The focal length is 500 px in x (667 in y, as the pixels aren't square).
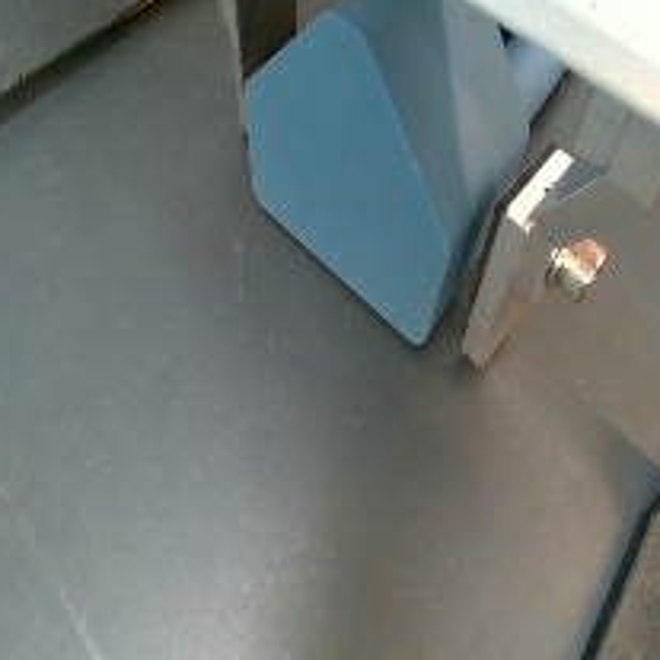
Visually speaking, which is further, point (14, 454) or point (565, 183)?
point (14, 454)

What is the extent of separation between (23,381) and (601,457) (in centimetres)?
15.1

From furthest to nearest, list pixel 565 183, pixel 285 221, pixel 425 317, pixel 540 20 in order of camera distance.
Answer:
pixel 285 221, pixel 425 317, pixel 565 183, pixel 540 20

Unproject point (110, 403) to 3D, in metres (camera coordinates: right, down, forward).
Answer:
(-0.057, 0.014, 0.131)

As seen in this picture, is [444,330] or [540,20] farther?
[444,330]

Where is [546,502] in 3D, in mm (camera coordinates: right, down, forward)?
(53, 31, 122)

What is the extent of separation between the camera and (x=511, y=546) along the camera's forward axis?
0.385ft

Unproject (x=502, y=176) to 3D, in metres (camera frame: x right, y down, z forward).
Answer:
(0.042, -0.028, 0.121)

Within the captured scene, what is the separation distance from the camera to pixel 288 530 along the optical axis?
11.9 cm

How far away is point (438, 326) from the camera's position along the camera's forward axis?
0.459 feet

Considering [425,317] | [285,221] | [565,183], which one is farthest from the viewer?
[285,221]

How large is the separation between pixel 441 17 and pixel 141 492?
108mm

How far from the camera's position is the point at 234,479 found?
12.3 centimetres

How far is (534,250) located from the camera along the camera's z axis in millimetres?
107

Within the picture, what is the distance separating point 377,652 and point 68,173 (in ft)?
0.464

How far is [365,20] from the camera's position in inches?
3.77

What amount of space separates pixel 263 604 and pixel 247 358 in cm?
4.7

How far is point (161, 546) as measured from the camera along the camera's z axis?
0.384 feet

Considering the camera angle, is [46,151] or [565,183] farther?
[46,151]

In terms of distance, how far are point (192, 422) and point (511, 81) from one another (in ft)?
0.337

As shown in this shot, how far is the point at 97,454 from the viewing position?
0.412 ft

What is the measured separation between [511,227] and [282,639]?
8.3 centimetres

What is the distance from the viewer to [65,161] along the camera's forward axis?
0.536 ft
